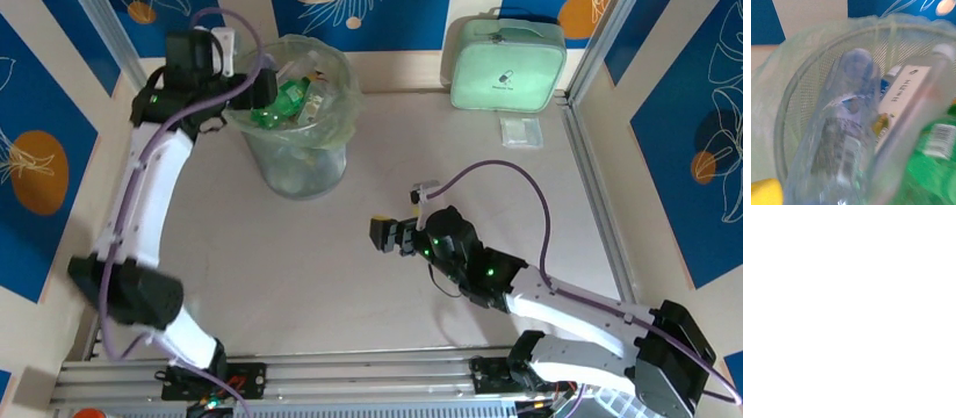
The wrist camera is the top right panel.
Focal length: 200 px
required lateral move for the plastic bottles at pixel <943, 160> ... right
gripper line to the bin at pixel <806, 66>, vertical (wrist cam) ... 0.028 m up
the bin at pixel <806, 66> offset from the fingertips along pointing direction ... 0.123 m
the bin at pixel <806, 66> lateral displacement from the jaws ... 0.071 m left
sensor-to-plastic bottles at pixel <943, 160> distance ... 0.139 m
